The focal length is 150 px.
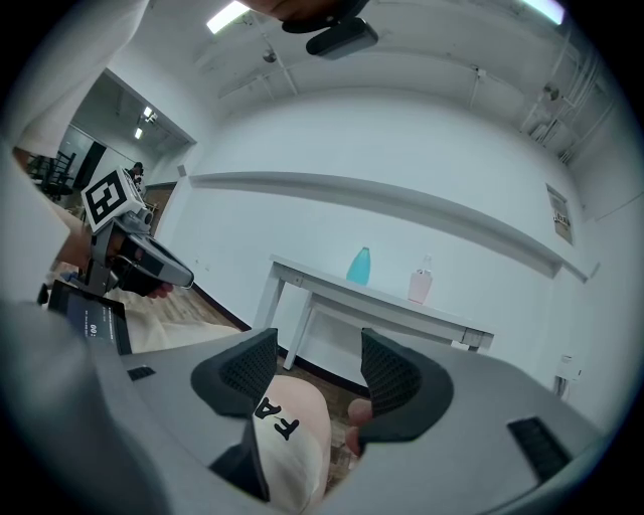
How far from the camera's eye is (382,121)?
1.08 meters

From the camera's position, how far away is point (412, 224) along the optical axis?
1.00 metres

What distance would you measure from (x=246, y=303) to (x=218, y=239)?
835 millimetres

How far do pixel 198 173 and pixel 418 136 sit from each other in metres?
2.97

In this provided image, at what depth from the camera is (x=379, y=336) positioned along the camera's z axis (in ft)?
0.25

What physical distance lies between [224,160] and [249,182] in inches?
25.58

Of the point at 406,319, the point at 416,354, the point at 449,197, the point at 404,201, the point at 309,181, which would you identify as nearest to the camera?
the point at 416,354

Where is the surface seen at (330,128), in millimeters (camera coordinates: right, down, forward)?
(101, -1248, 1223)

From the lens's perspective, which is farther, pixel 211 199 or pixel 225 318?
pixel 211 199

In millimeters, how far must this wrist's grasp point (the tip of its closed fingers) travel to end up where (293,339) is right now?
1030

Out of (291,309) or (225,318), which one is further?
(225,318)

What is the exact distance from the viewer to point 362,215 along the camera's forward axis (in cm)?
112.7

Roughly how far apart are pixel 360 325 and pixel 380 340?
1.505 feet

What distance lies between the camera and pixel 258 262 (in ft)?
4.33

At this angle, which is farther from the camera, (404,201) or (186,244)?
(186,244)

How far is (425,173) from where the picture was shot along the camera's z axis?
2.921ft

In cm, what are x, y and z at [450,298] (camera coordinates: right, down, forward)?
(87.7, 28.5, 82.2)

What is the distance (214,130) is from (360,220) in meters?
3.36

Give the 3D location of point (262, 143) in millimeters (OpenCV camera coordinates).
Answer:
(-685, -1333, 1488)

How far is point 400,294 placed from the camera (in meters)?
0.93

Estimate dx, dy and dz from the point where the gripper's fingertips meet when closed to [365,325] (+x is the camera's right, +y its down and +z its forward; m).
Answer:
(0.160, 0.180, 0.365)

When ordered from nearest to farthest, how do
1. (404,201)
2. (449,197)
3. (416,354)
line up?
1. (416,354)
2. (449,197)
3. (404,201)

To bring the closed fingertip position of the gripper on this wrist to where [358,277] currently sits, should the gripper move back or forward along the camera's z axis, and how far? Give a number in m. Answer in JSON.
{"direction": "forward", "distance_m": 0.419}

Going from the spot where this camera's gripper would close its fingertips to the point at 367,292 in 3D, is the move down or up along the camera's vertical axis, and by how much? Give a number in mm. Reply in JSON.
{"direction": "down", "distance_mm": 49}

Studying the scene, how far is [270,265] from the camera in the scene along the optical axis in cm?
127.2

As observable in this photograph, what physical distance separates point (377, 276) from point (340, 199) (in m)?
0.68

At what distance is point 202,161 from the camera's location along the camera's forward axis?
77.29 inches
